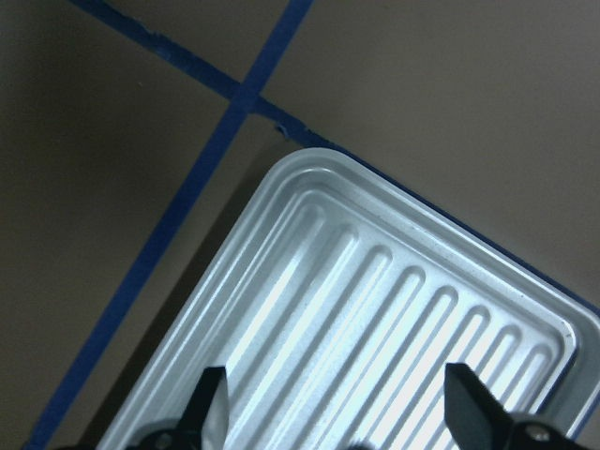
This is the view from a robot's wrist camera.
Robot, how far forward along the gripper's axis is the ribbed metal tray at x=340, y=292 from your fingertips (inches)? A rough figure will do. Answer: The gripper's remaining advance to be level with the ribbed metal tray at x=340, y=292 is 2 in.
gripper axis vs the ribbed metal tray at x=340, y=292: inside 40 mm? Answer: Yes
